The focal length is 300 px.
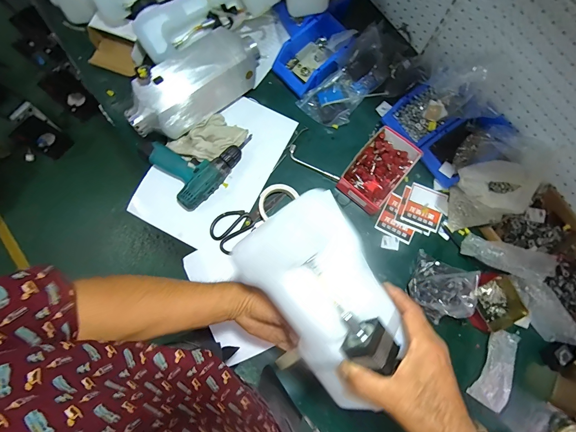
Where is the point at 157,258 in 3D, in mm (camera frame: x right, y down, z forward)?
(-625, 204, 1443)

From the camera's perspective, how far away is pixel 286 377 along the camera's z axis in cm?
65.8

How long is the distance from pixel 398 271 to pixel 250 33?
73.3cm

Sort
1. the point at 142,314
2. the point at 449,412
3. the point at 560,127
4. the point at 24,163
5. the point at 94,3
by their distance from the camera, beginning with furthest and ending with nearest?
the point at 24,163, the point at 94,3, the point at 560,127, the point at 142,314, the point at 449,412

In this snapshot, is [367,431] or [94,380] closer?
[94,380]

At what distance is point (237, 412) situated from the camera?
1.263 ft

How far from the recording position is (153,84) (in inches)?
25.94

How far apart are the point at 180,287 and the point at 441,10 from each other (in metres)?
0.775

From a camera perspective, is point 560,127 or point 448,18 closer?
point 560,127

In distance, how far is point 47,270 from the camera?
0.958 ft

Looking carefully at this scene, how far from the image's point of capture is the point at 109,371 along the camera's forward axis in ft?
0.950

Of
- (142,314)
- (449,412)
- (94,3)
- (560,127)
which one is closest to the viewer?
(449,412)

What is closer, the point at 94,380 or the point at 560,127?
the point at 94,380

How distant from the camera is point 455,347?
678mm

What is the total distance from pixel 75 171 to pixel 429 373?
169.2 cm

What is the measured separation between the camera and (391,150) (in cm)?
71.5

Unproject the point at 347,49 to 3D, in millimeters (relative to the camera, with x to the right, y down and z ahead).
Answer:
(143, -402, 727)

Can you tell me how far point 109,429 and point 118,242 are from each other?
139.0 centimetres

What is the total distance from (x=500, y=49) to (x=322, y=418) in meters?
0.849

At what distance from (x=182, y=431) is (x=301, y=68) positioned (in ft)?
2.563

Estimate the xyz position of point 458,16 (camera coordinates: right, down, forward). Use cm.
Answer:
(36.2, -42.2, 63.6)

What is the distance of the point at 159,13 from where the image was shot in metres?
0.673

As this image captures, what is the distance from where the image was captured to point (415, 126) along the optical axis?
0.724 m
